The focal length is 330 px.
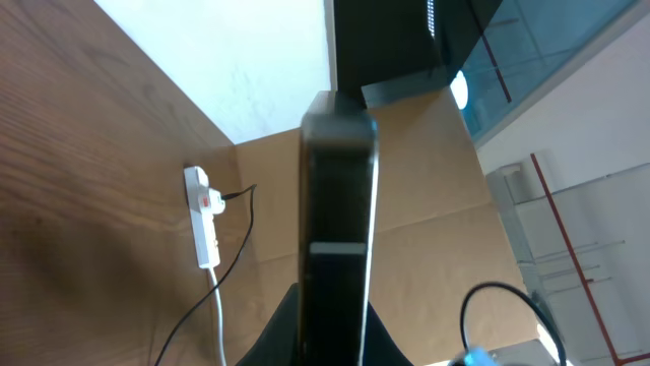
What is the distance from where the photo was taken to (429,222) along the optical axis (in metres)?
1.03

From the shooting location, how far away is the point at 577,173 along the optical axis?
288.2 centimetres

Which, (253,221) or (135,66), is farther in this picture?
(253,221)

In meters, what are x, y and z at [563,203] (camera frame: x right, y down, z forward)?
(2.168, 0.189, 3.010)

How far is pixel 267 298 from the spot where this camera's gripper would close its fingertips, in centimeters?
102.9

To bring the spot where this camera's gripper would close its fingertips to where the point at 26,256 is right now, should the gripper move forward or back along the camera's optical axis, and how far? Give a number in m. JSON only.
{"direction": "forward", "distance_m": 0.196}

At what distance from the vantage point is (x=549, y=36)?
2137mm

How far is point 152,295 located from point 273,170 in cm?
69.9

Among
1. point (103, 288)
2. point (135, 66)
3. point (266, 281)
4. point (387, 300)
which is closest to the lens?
point (103, 288)

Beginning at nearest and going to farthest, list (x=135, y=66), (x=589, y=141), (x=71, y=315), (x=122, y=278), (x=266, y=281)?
(x=71, y=315)
(x=122, y=278)
(x=135, y=66)
(x=266, y=281)
(x=589, y=141)

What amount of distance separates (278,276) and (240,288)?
23.6cm

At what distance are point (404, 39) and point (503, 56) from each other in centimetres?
233.3

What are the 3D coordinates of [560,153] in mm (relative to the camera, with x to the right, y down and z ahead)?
(1781, -232, 2506)

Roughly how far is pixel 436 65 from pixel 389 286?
68.9 cm

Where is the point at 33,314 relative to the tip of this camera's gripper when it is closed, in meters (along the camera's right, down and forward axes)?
(-0.256, 0.081, 0.190)

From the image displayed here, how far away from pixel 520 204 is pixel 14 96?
11.969ft

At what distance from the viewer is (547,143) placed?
2350 millimetres

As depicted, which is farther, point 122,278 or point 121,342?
point 122,278

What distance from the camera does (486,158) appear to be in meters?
2.67

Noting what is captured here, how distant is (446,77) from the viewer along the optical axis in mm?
1098

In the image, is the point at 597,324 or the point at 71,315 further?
the point at 597,324

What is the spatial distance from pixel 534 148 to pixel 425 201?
1915mm

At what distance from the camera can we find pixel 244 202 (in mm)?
1086

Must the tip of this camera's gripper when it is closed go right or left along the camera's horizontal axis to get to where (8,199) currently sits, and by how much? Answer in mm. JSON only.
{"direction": "left", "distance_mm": 280}

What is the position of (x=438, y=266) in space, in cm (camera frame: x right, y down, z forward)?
(33.8, 25.5, 100.6)

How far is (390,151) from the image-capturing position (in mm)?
1089

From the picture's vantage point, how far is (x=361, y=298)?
61mm
